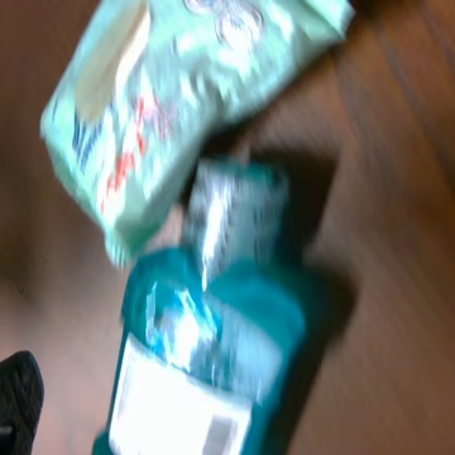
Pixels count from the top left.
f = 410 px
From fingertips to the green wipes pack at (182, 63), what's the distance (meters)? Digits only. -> 0.092
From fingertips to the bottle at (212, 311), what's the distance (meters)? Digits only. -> 0.045
